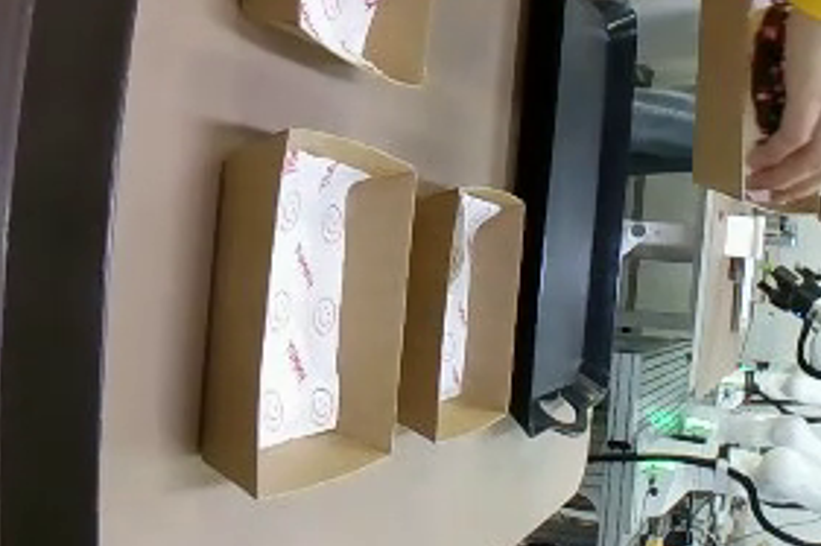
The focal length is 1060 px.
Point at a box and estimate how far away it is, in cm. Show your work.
Location: (381, 211)
Opposite edges: (292, 489), (322, 137)
Span in pixels = sqrt((322 - 292)^2 + (489 - 137)^2) = 353 px
Real span: about 15.5 cm
Depth = focal length * real span / span in pixels = 1060 * 15.5 / 353 = 46.5 cm
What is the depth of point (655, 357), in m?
2.86
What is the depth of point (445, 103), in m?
0.62
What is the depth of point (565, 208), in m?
0.89
